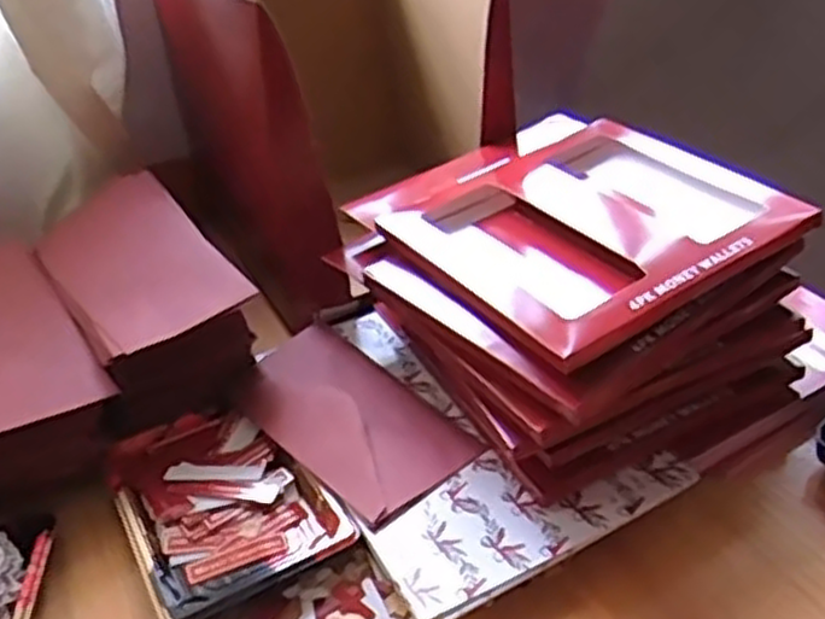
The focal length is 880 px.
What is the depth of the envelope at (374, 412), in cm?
57.6
